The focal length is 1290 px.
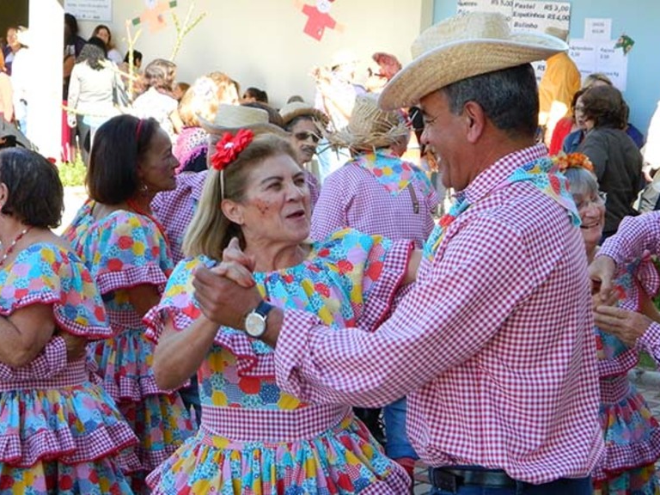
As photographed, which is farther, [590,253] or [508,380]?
[590,253]

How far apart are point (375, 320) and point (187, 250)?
2.06 ft

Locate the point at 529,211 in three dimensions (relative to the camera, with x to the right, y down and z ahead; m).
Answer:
(0.45, -0.08, 2.92)

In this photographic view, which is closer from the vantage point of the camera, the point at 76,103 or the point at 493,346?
the point at 493,346

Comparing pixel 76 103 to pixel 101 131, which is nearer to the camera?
pixel 101 131

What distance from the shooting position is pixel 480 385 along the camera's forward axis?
2970 mm

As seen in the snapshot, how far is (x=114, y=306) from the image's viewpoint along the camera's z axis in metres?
5.71

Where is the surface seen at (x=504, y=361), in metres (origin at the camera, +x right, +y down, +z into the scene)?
(0.40, 0.26, 2.94)

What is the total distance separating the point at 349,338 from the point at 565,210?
1.95ft

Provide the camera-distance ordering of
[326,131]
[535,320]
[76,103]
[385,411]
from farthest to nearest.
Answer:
[76,103] > [326,131] > [385,411] > [535,320]

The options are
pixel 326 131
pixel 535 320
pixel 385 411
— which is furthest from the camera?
pixel 326 131

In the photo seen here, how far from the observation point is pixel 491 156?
10.0 feet

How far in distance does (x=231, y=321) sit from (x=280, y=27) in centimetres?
1501

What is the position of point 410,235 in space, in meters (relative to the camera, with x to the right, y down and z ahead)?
(0.44, -0.06, 7.00)

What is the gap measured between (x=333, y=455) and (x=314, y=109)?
4.88 m

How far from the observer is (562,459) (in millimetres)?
3006

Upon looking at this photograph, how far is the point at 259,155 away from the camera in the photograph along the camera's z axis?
4008 millimetres

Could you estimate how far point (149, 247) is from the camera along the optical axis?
559cm

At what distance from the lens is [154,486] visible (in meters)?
4.03

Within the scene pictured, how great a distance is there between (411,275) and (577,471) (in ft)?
3.29

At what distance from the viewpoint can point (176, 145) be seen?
28.2ft

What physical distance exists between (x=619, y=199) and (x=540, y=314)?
704 centimetres

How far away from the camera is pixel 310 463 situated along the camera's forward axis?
12.4 feet
